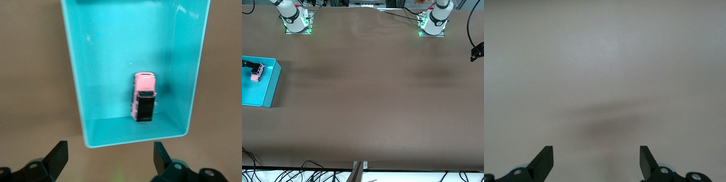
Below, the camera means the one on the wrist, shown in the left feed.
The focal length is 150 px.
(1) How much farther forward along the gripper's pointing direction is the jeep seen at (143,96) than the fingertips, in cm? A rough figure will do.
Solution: Around 20 centimeters.
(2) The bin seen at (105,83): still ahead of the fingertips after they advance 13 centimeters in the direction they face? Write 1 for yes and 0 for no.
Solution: 1
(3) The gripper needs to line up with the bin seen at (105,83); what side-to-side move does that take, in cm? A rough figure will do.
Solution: Left by 3 centimeters.
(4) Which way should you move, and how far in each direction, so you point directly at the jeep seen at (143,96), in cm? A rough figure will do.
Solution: Right by 7 centimeters, up by 2 centimeters.
